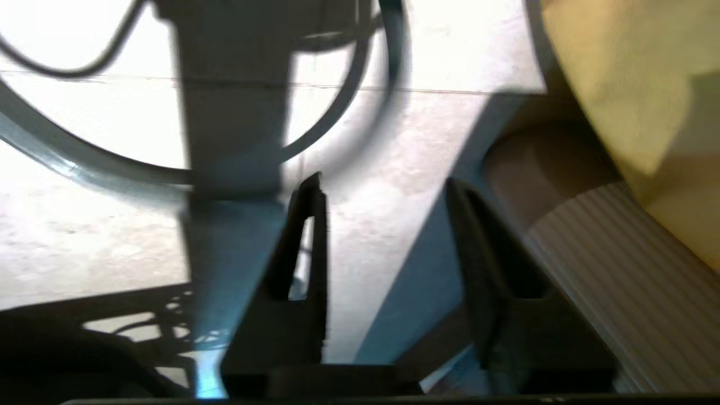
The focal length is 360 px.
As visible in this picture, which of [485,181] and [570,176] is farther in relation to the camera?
[485,181]

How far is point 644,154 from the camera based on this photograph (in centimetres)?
27.7

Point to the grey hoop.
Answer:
(72, 163)

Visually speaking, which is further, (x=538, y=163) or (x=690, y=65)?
(x=538, y=163)

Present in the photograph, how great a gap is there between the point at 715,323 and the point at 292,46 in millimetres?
358

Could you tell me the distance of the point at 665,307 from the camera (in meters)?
0.265

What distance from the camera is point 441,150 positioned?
0.402 m

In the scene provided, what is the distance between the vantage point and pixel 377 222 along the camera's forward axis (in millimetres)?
460

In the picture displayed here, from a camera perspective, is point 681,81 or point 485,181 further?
point 485,181

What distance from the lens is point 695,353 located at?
0.248 metres

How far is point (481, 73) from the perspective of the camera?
342 mm

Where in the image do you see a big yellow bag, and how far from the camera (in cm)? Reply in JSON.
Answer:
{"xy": [635, 85], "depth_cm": 25.8}

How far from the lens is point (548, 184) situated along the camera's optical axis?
13.92 inches

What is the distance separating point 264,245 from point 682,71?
392mm

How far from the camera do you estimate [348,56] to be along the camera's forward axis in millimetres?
283

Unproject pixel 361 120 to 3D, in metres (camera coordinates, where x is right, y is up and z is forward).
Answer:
(0.003, 0.077, 0.333)

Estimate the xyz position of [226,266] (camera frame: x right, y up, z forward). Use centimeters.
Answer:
(-15.4, -7.4, 42.4)

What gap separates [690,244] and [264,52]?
0.350 meters

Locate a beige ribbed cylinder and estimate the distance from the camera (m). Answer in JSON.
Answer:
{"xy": [619, 270], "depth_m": 0.291}

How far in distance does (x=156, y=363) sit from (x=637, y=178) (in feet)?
2.027
